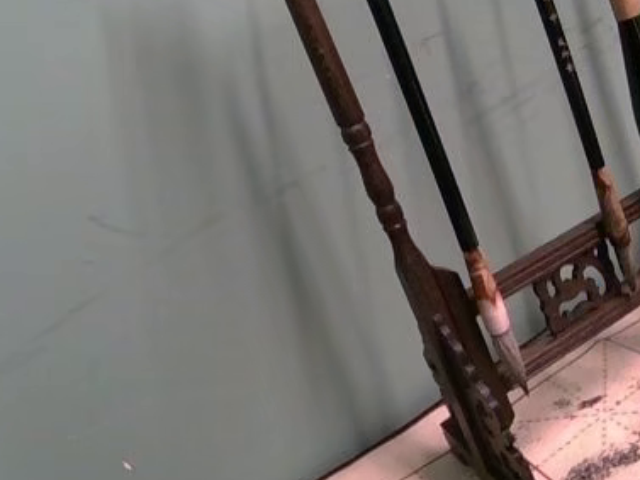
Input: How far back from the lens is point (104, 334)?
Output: From the lens, point (104, 334) is about 14.2 in away.
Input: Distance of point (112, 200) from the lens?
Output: The picture puts point (112, 200) at a depth of 13.6 in.
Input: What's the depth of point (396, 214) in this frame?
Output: Point (396, 214) has a depth from the camera of 10.4 in.
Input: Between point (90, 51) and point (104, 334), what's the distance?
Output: The Euclidean distance from point (90, 51) to point (104, 334) measures 5.7 in.
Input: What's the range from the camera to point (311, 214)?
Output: From the viewpoint of this photo, point (311, 214) is 14.8 in away.
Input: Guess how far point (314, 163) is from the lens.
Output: From the lens, point (314, 163) is about 14.6 in away.
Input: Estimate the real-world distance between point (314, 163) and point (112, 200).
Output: Straight-line distance, point (314, 163) to point (112, 200): 4.2 in.
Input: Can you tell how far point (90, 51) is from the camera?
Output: The distance between the camera and point (90, 51) comes out to 12.8 in.
